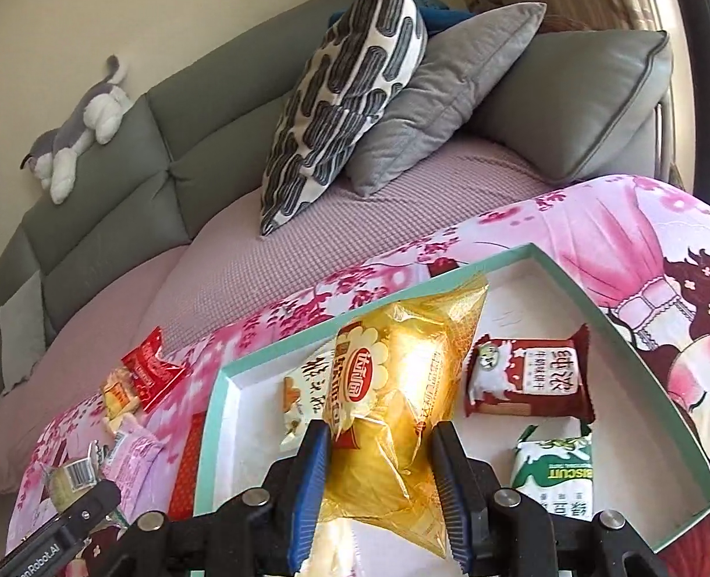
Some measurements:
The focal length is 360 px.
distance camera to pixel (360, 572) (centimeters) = 15.1
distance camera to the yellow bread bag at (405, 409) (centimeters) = 10.9
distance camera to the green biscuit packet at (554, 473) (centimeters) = 13.0
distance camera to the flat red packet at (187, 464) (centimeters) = 25.6
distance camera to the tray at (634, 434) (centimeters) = 14.1
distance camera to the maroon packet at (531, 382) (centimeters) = 17.6
